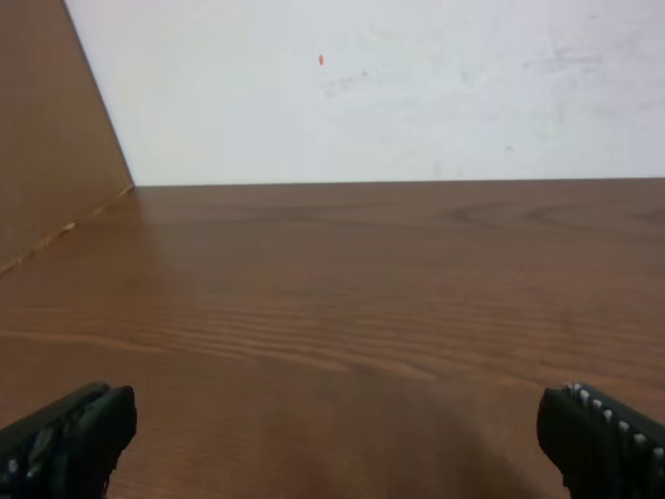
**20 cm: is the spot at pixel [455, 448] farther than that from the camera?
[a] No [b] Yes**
b

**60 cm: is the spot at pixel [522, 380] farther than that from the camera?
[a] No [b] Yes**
a

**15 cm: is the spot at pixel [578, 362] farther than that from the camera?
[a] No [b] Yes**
b

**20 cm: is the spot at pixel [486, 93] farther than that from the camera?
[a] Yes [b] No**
a

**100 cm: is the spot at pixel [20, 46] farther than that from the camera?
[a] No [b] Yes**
a

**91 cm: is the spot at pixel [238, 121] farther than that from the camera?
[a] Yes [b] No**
b

